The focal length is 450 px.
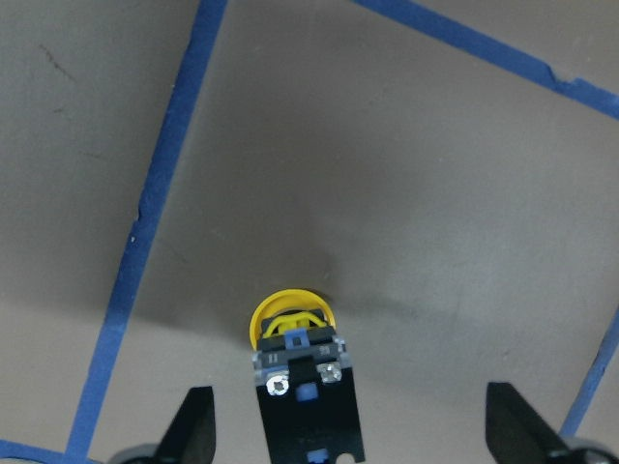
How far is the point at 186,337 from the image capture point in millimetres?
203

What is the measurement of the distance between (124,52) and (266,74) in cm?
5.7

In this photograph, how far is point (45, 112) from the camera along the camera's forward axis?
17.9 cm

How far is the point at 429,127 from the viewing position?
20.1 cm

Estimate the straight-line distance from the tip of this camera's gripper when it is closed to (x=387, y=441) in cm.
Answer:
8.6

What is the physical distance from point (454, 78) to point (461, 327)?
0.117m

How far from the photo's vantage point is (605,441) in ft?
0.806

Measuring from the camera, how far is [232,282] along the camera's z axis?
0.201 meters

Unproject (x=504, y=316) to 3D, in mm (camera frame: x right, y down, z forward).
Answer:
(96, 41, 223)

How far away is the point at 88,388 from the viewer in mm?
201

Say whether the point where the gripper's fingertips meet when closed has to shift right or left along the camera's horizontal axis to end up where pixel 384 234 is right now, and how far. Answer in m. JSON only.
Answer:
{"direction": "right", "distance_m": 0.021}

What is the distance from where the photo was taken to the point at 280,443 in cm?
13.7

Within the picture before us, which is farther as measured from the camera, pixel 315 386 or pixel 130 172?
pixel 130 172

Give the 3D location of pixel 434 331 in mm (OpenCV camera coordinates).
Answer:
(60, 48, 219)

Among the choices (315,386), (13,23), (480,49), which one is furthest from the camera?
(480,49)

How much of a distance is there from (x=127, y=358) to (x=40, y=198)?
78mm

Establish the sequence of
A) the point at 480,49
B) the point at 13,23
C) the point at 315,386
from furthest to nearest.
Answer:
1. the point at 480,49
2. the point at 13,23
3. the point at 315,386

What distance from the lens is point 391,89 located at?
19.5 cm

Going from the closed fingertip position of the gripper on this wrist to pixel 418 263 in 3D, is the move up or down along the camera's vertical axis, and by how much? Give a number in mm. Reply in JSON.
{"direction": "up", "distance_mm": 43}

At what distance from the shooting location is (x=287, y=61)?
188 millimetres

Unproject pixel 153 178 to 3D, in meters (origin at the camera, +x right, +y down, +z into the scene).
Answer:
(-0.067, -0.023, 0.189)

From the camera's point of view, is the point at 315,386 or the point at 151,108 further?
the point at 151,108

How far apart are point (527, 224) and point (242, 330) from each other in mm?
144

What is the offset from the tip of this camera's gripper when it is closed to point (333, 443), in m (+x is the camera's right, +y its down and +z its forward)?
(-0.006, 0.007, -0.022)

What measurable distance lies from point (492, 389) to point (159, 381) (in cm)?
14.3

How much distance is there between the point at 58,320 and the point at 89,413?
4.6 cm
